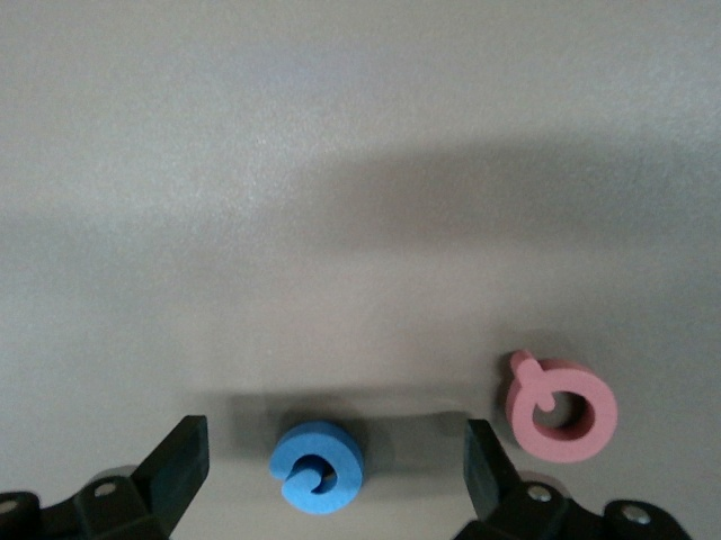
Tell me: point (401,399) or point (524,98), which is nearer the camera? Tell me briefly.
Looks like point (524,98).
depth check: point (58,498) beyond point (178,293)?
yes
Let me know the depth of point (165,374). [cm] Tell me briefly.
Estimated at 15.8 centimetres.
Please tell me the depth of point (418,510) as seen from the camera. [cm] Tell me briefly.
About 15.9 centimetres from the camera.
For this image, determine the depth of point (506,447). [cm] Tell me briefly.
Roughly 15.0 centimetres.
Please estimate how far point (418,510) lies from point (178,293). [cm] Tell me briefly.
11.6 centimetres or so.
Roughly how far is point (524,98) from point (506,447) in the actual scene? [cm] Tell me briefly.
Around 11.4 centimetres, point to point.
